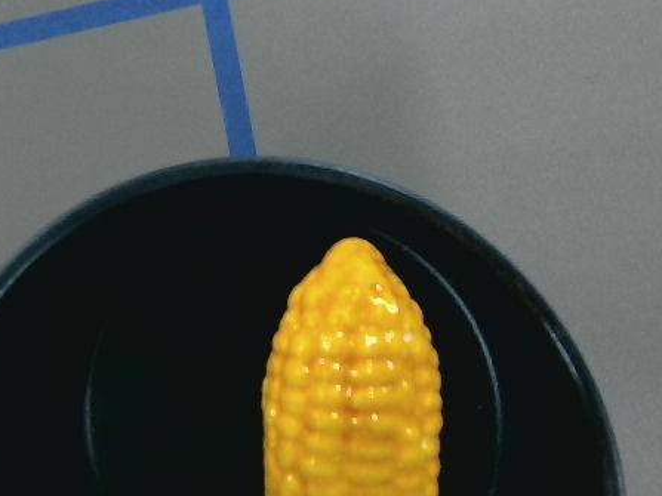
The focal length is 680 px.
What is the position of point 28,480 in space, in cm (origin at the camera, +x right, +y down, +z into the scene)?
(-9.6, 7.4, 21.5)

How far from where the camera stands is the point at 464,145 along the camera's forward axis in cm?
24.9

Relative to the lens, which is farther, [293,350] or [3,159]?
[3,159]

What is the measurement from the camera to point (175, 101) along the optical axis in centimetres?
25.2

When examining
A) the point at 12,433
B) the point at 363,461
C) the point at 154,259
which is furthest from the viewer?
the point at 154,259

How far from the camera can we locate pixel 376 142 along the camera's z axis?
0.250 m

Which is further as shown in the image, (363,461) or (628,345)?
(628,345)

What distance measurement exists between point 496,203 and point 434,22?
6.9 centimetres

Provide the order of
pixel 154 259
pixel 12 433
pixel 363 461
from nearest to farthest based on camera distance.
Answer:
pixel 363 461, pixel 12 433, pixel 154 259

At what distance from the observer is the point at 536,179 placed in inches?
9.80

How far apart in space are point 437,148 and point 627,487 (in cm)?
13.7

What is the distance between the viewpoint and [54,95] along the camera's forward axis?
0.834 ft

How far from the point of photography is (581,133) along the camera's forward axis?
24.8 cm

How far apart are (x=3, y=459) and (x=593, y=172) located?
21.6 centimetres

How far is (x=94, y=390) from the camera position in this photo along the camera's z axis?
24.8 cm

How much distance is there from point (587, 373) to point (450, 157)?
0.107 meters

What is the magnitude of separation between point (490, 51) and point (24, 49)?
0.177 meters

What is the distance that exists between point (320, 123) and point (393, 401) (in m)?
0.135

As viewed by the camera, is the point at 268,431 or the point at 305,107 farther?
the point at 305,107

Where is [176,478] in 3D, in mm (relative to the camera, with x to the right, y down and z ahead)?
(-56, 84, 250)

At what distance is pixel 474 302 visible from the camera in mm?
225

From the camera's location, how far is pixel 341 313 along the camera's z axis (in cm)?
14.3

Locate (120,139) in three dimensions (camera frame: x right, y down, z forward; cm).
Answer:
(-8.0, -4.1, 25.4)
